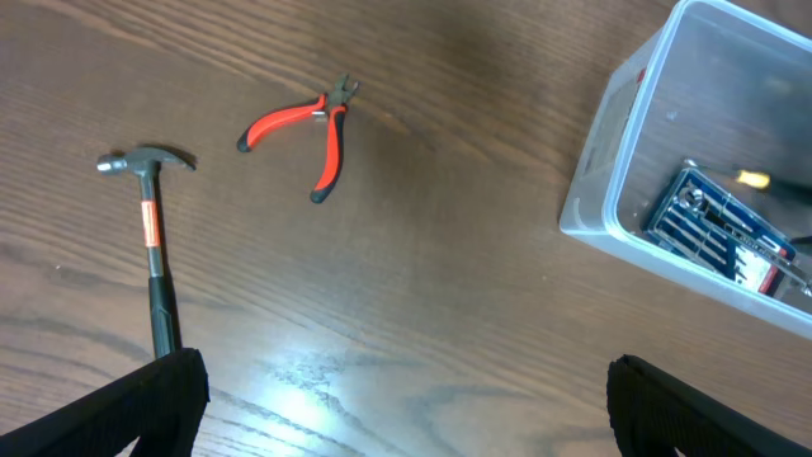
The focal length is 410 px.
How far must the arm move sideways so the gripper is aligned with the hammer (meters)? Use signs: + is right. -0.210
which way in the cam pic up or down so the jaws face the pliers up
By how much should the gripper move forward to bring its tips level with the hammer (meters)? 0.240
What left-right shift would put the TCP in line with the pliers (meters)? Count right as positive. -0.067
